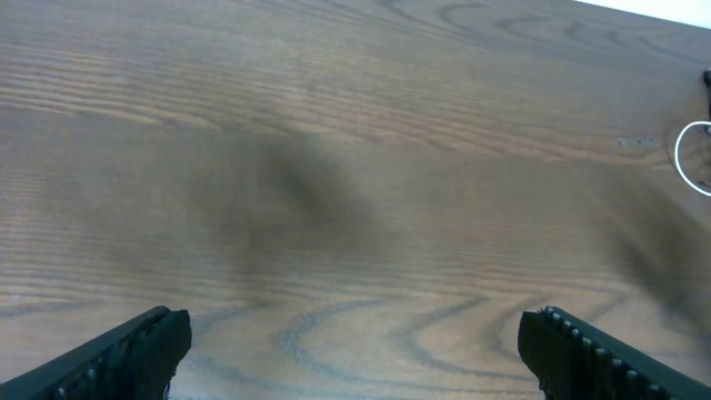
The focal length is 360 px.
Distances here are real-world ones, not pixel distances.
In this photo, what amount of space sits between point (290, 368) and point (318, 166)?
20.3 centimetres

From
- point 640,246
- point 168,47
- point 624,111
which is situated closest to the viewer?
point 168,47

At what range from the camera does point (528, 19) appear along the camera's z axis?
0.59 metres

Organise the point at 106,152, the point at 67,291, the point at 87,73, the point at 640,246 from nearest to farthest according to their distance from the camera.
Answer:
the point at 67,291 < the point at 106,152 < the point at 87,73 < the point at 640,246

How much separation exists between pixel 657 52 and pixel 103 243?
884mm

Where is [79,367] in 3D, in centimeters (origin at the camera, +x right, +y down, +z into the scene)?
(-5.0, 3.0, 6.4)

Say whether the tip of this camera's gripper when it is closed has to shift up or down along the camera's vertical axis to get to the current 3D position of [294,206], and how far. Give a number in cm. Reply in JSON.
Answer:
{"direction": "up", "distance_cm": 2.8}

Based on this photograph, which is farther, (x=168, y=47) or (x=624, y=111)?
(x=624, y=111)

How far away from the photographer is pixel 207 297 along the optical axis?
32.2 centimetres

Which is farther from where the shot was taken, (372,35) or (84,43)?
(372,35)

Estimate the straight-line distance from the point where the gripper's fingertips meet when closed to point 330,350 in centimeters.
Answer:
25.6

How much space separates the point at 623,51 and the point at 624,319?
47.2 cm

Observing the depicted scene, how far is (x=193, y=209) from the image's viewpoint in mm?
350

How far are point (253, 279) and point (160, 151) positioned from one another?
0.535 feet

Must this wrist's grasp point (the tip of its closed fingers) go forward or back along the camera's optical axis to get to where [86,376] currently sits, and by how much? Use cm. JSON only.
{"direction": "back", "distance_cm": 3.0}

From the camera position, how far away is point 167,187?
352mm

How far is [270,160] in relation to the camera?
38.8 centimetres

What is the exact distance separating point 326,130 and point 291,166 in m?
0.06

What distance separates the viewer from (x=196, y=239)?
33.9 cm

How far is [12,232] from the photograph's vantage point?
0.31 m

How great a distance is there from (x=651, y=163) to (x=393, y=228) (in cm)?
42.5

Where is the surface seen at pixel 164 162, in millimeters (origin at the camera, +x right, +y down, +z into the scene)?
(-194, -38, 361)

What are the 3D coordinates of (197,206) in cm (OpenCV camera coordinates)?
(-15.7, 0.5, 35.1)

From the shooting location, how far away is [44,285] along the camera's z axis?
298mm

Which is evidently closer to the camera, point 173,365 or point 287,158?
point 173,365

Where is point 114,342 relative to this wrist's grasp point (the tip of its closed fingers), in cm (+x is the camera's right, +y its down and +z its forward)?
(-4.9, -0.5, -2.2)

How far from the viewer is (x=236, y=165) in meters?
0.38
